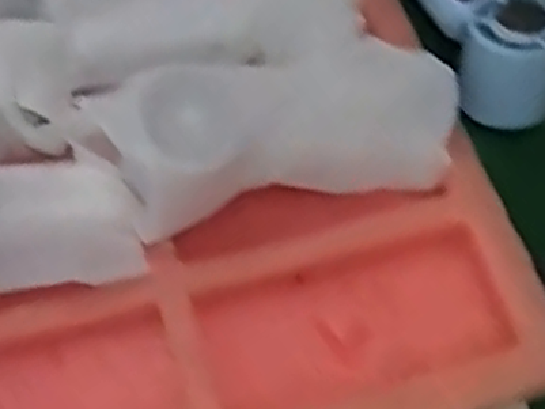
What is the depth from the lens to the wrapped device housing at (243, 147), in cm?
44.2
